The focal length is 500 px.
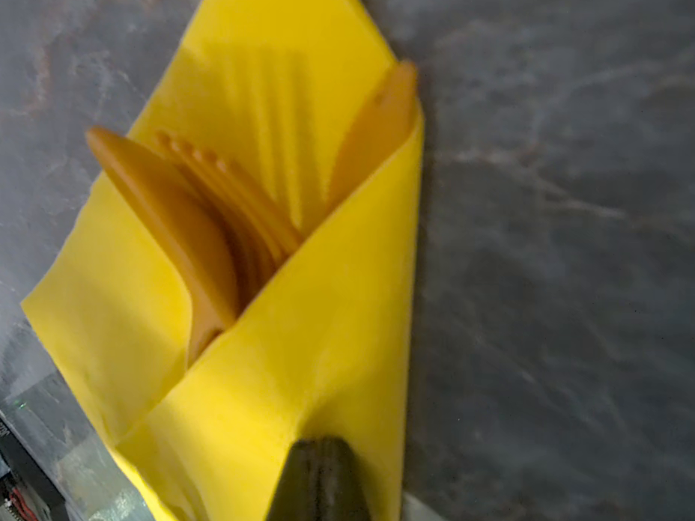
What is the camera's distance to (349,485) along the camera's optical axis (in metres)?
0.085

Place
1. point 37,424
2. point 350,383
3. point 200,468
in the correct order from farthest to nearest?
1. point 37,424
2. point 200,468
3. point 350,383

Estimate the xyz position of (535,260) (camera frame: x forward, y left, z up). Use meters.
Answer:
(0.065, -0.023, 0.001)

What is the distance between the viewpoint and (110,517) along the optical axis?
0.276 meters

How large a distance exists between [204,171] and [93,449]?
0.204 metres

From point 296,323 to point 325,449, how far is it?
0.022 meters

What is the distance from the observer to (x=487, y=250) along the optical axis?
6.8 cm

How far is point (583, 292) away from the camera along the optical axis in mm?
63

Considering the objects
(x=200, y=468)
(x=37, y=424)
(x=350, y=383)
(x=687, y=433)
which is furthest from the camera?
(x=37, y=424)

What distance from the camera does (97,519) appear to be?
0.965 ft

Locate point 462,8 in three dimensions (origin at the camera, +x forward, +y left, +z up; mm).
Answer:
(55, -13, 27)

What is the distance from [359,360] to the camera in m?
0.083

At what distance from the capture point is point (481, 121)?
0.198 ft

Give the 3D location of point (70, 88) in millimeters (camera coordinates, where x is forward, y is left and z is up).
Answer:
(118, 69, 40)

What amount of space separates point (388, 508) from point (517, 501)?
0.086 feet

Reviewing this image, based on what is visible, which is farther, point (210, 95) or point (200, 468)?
point (200, 468)

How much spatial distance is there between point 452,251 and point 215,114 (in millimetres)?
44

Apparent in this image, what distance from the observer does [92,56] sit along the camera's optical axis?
0.346ft

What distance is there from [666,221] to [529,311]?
0.065 feet

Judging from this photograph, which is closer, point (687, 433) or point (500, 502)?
point (687, 433)

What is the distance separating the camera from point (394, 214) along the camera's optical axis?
0.069 m

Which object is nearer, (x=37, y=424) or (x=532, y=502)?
(x=532, y=502)

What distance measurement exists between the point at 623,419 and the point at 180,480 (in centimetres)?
13.4
